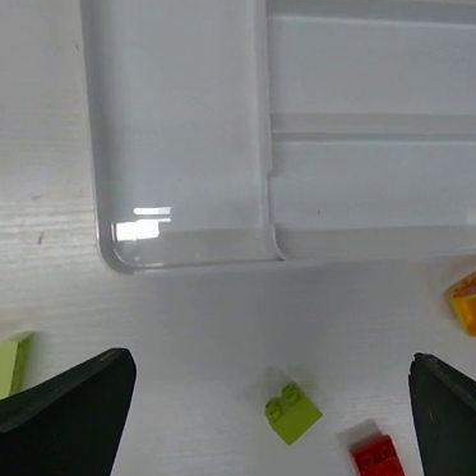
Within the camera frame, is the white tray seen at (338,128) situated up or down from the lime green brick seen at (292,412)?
Up
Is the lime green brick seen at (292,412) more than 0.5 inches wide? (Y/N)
Y
